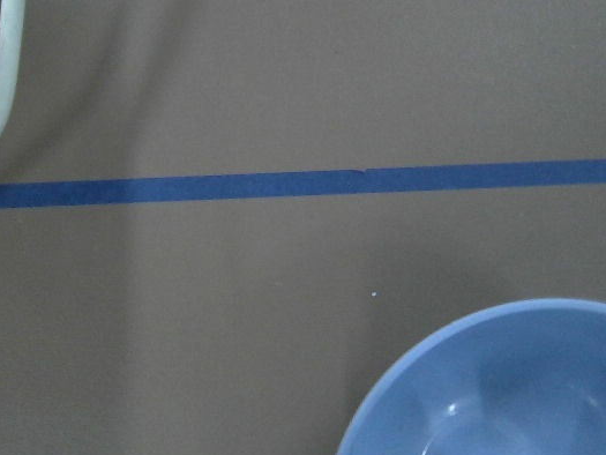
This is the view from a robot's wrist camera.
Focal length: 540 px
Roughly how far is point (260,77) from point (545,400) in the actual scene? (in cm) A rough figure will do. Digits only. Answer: 17
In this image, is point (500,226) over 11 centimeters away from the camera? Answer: yes
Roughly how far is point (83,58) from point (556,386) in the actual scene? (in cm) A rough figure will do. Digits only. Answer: 22
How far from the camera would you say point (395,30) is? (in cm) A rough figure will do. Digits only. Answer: 22
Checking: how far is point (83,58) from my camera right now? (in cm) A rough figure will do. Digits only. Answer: 22
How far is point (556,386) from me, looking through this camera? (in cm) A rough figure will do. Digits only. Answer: 20
